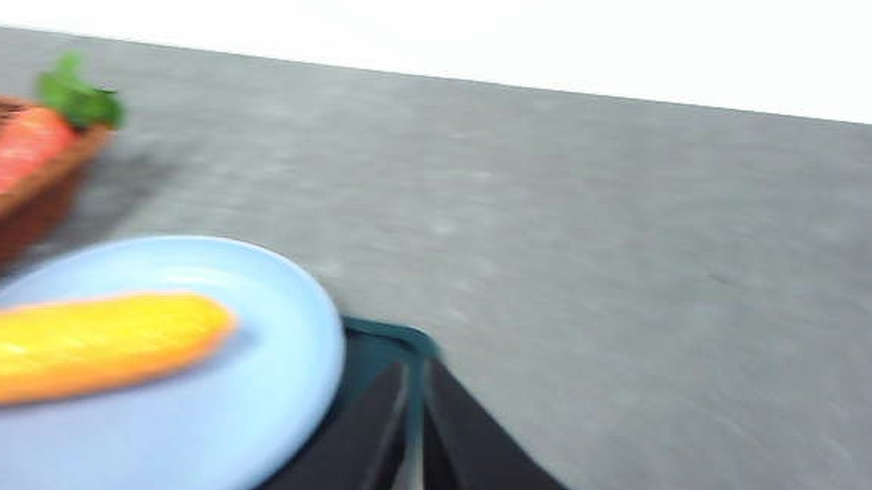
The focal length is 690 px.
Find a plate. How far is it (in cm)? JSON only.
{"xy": [201, 463], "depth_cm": 30.8}
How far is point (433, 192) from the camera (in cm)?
52.1
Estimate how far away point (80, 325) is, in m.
0.322
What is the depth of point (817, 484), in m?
0.316
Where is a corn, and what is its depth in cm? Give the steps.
Location: (72, 346)
Endpoints: (71, 301), (81, 394)
Apparent span = sqrt((81 - 71)^2 + (394 - 301)^2) = 94 px
True span: about 4.4 cm
Distance = focal length * true span / apparent span = 690 * 4.4 / 94 = 32.3 cm
